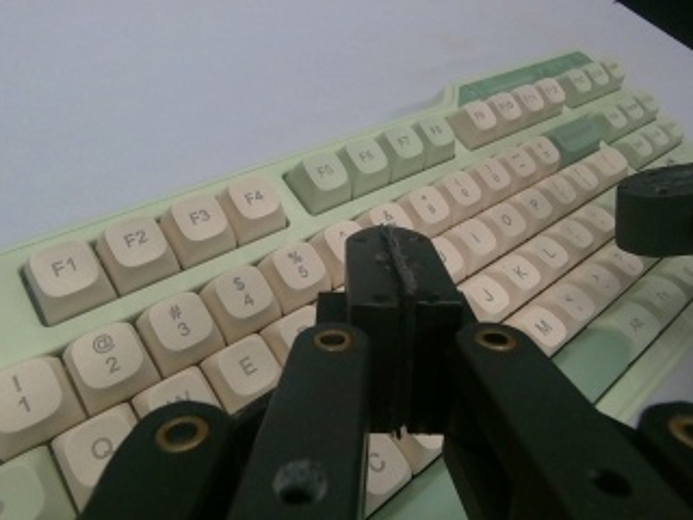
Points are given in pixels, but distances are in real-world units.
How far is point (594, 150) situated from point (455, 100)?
71 millimetres

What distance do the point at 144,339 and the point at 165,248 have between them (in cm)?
2.5

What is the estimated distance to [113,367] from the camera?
0.110m

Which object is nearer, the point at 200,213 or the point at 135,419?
the point at 135,419

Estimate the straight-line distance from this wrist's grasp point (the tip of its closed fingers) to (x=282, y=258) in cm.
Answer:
3.7

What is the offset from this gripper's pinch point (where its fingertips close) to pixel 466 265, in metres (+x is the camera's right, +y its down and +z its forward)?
(0.034, -0.005, 0.052)

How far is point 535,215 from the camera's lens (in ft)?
0.610

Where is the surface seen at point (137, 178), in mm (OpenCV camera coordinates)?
(-86, -33, 189)

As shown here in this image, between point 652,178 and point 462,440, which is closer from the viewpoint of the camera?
point 462,440

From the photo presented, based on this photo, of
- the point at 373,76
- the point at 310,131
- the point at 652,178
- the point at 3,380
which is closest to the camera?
the point at 3,380

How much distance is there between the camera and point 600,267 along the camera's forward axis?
179 millimetres

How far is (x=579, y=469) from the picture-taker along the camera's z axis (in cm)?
4.9

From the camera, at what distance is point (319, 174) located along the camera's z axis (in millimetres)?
160

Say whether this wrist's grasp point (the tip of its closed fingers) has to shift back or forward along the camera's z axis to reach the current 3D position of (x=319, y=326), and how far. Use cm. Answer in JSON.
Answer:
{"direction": "back", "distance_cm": 3.7}

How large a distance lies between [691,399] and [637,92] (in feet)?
0.555

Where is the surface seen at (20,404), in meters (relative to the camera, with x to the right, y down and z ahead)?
(-0.071, 0.031, 0.100)

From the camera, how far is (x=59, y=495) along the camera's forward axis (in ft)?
0.315

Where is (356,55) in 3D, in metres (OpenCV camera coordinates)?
(0.006, -0.125, 0.285)

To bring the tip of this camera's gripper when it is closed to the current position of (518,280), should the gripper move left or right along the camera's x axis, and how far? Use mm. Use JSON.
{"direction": "right", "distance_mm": 52}

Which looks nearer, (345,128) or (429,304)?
(429,304)

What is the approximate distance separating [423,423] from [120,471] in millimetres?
48

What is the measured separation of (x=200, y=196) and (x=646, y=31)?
46.7 centimetres

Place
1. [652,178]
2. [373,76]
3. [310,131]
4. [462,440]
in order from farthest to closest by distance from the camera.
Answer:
[373,76]
[310,131]
[652,178]
[462,440]

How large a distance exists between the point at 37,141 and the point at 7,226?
4.5 centimetres

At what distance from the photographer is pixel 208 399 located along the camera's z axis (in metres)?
0.113

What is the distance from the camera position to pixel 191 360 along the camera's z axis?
12.0 centimetres

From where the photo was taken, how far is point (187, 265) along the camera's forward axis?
0.446 ft
